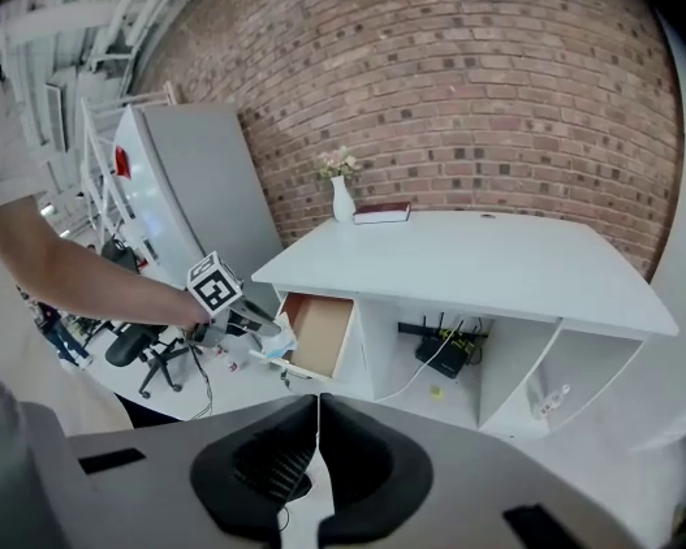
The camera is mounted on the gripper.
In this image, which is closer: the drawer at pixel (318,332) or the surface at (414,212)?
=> The drawer at pixel (318,332), I think.
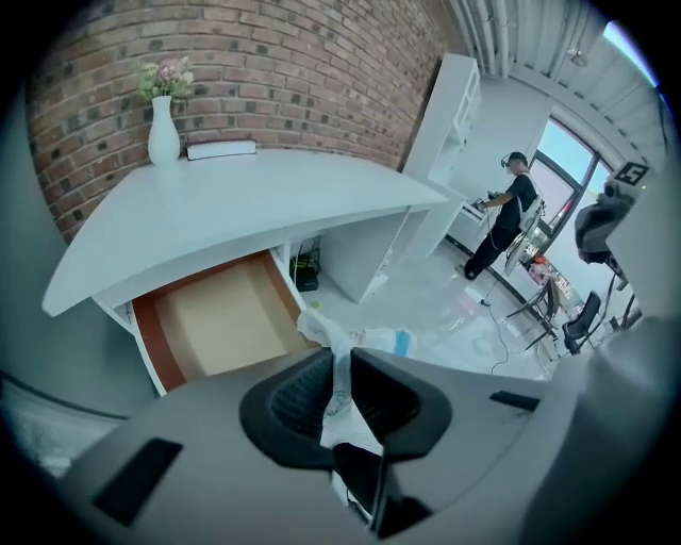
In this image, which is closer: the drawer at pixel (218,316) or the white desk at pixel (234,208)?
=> The white desk, I think.
